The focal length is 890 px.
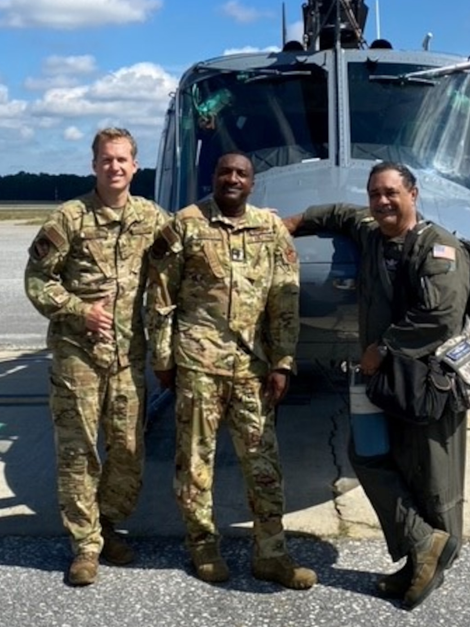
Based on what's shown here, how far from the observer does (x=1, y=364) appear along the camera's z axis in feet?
27.5

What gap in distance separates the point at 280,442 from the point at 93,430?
216 centimetres

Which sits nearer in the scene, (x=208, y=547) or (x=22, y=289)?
(x=208, y=547)

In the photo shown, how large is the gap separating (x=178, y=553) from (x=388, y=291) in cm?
152

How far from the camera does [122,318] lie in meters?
3.63

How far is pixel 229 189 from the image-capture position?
3437mm

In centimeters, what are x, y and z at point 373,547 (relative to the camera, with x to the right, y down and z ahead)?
(61, 103, 393)

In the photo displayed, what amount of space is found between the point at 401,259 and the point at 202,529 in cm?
136

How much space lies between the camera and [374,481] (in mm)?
3447

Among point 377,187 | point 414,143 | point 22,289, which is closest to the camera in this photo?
point 377,187

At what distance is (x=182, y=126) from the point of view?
524 centimetres

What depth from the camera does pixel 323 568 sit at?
12.2 ft

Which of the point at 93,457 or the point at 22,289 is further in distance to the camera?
the point at 22,289

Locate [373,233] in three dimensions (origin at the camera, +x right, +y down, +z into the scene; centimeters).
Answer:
(55, -32, 349)

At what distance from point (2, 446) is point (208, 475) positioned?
248cm

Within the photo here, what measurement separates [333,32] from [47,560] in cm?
349

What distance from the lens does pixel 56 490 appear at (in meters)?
4.79

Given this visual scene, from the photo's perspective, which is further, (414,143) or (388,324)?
(414,143)

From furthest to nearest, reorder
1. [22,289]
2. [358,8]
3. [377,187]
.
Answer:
[22,289] > [358,8] > [377,187]

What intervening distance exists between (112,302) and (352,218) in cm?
106

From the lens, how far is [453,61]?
517 cm

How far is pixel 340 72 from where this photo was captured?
16.4 ft

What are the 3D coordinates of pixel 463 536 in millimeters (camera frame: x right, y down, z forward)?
(1035, 1007, 4011)
